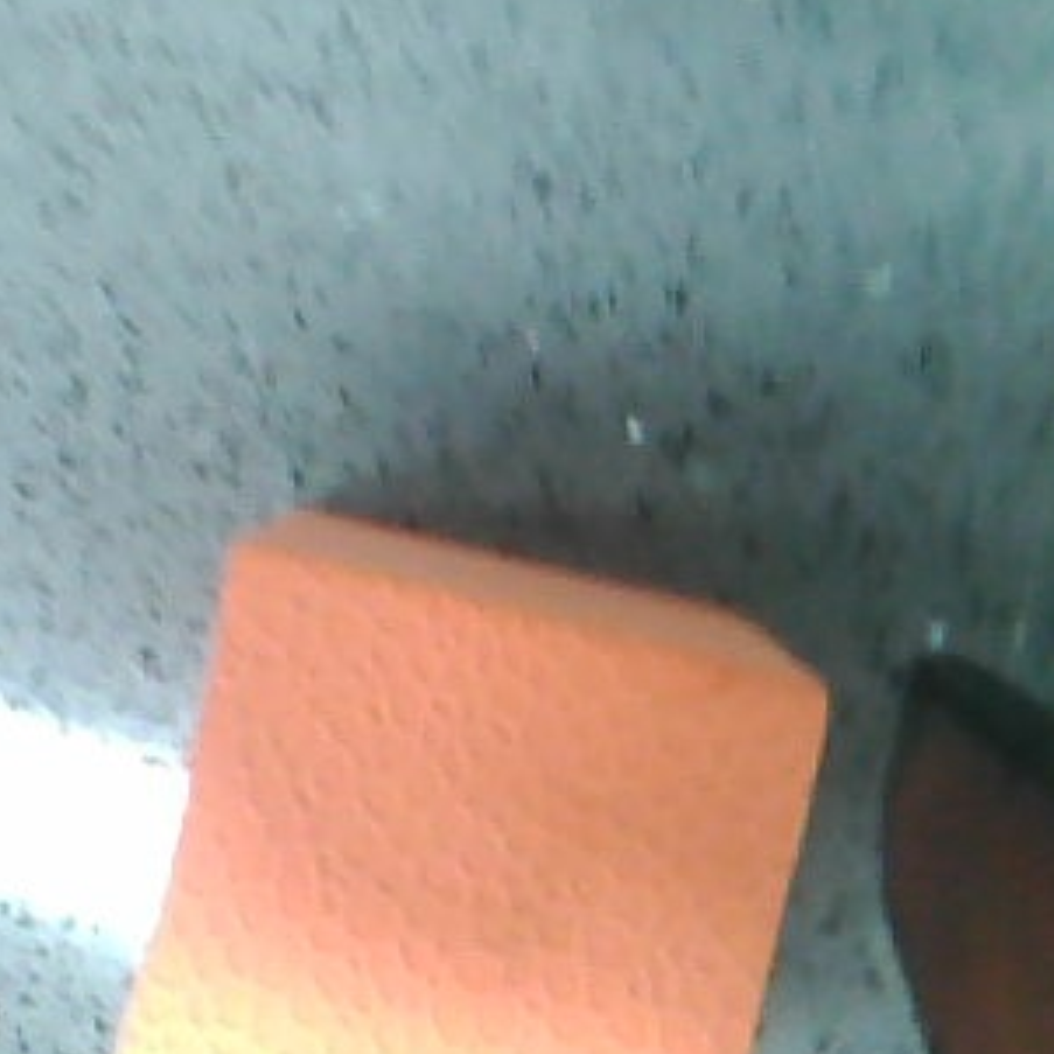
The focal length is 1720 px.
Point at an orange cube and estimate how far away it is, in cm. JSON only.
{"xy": [460, 961], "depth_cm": 16.2}
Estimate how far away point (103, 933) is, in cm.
22.9
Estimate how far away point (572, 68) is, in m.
0.23
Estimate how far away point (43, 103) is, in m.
0.23
